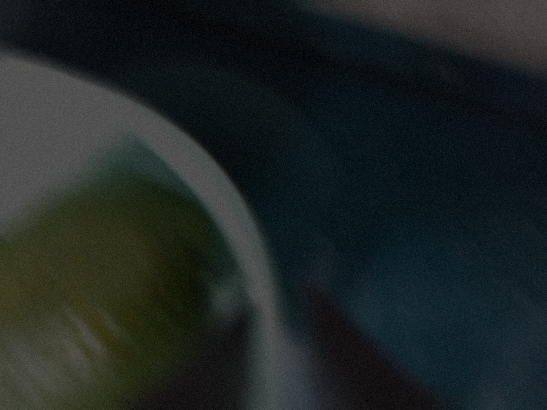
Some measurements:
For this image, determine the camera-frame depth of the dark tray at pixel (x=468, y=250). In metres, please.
0.140 metres

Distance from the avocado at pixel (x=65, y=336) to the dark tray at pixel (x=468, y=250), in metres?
0.096 metres

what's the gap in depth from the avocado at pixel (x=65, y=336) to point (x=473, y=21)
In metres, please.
0.022 metres

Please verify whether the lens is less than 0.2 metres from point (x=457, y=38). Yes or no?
Yes

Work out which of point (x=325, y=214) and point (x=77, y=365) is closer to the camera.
Point (x=77, y=365)

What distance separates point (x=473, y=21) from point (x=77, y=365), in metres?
0.115 metres

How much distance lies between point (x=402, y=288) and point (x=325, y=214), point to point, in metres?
0.028 metres

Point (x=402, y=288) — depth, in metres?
0.146 metres

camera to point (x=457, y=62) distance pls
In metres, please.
0.127 metres

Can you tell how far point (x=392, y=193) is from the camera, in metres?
0.140 metres

